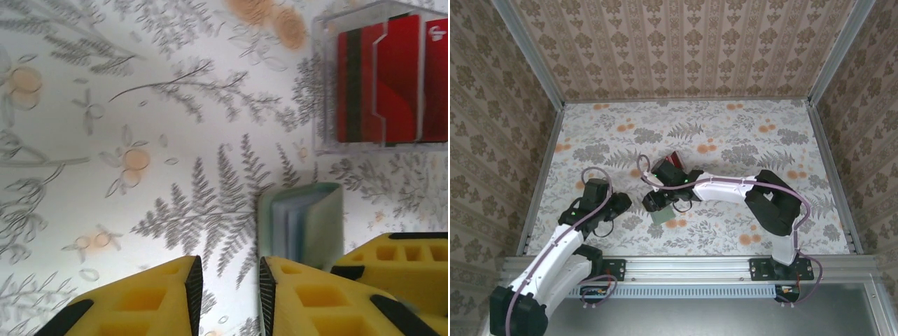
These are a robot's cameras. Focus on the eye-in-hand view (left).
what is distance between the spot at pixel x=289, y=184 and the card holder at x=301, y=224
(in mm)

44 millimetres.

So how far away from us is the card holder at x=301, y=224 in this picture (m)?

0.165 metres.

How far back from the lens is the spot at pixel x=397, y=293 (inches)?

5.2 inches.

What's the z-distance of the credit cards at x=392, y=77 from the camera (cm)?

19.4 centimetres.

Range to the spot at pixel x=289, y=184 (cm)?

20.3 centimetres.

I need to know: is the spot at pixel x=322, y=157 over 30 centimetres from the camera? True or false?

False.

